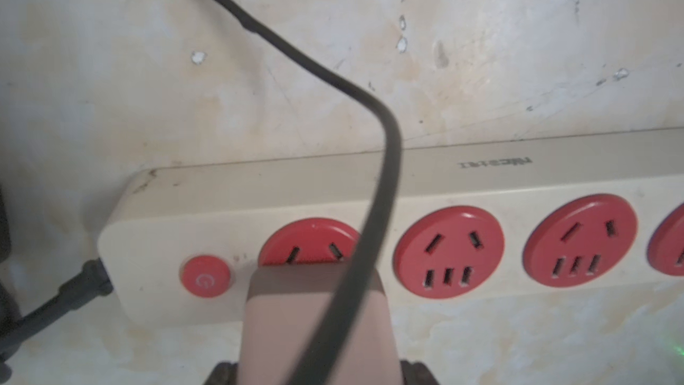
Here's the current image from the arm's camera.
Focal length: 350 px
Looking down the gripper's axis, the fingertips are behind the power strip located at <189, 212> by 2.3 centimetres.
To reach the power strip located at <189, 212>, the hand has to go left.
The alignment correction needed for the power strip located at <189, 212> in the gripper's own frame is 3.4 centimetres left and 3.2 centimetres up.
